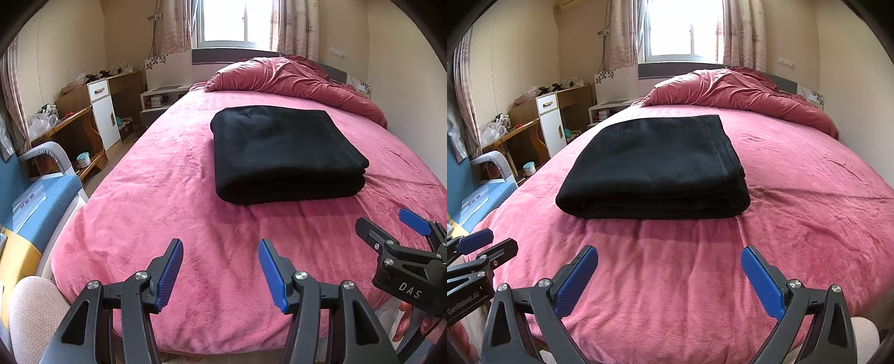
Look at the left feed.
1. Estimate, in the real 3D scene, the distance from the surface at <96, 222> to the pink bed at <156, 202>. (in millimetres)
122 millimetres
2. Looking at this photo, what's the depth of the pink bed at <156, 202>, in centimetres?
28 centimetres
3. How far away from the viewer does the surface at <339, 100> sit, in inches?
38 inches
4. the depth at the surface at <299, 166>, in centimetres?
23 centimetres
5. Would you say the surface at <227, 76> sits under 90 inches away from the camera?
yep
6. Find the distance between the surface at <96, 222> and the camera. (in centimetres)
25 centimetres
